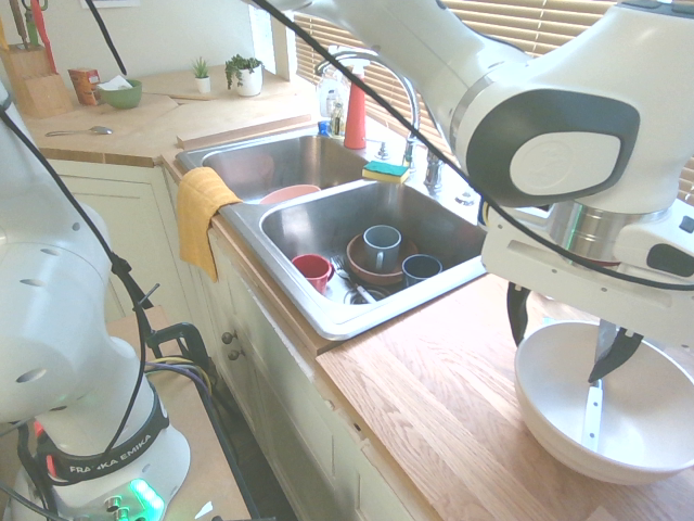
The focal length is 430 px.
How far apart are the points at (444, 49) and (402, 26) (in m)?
0.041
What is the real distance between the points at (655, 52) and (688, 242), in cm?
14.3
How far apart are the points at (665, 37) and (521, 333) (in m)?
0.315
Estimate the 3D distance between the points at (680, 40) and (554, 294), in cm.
23.2
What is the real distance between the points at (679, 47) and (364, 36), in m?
0.207
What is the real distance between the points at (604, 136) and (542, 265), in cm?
17.0
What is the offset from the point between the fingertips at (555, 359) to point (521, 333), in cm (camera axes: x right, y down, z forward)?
-3.8, -2.9, 0.3
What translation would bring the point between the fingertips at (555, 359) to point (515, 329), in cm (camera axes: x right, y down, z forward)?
-4.3, -3.3, 0.4
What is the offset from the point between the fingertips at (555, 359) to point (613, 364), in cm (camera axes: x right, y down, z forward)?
2.6, -1.0, -6.1
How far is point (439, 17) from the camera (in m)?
0.337
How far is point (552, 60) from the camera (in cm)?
27.8
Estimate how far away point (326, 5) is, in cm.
29.2
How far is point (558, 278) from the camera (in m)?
0.405
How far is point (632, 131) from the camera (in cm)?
26.7
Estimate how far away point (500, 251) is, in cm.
43.7
